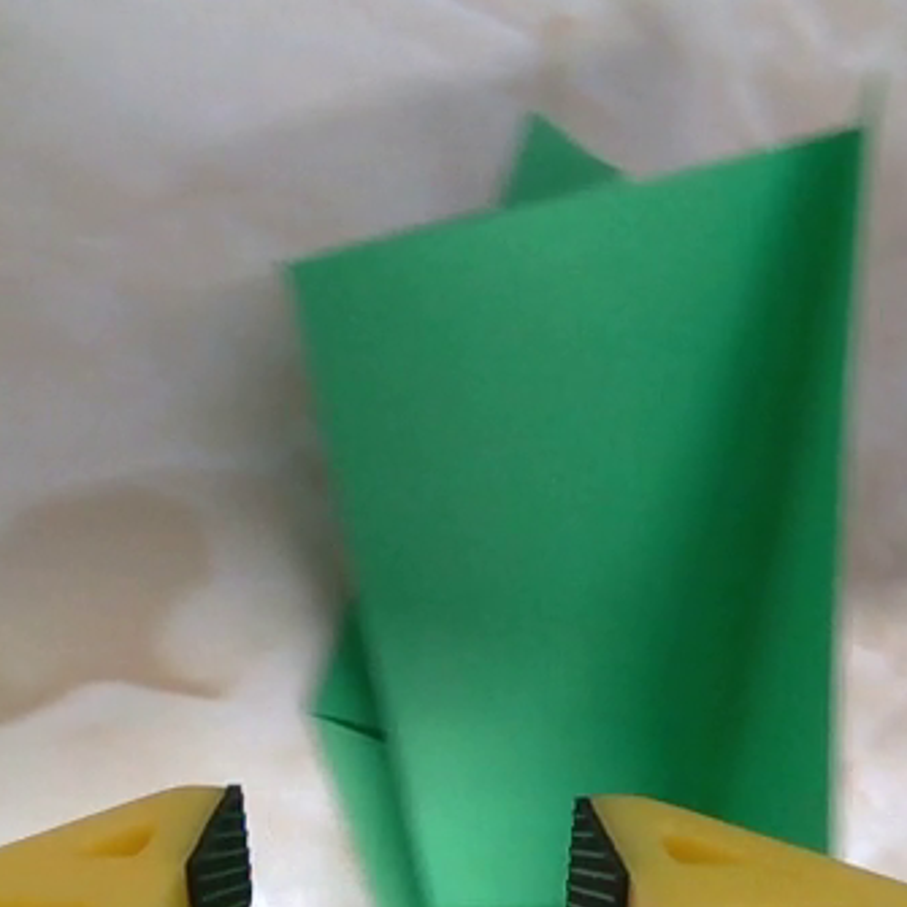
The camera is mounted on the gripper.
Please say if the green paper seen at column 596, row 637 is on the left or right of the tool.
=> Horizontally, the green paper seen at column 596, row 637 is offset from the gripper to the right.
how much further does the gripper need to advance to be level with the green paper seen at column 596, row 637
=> The green paper seen at column 596, row 637 lies ahead of the gripper tips, along the gripper axis, by 0.051 m.
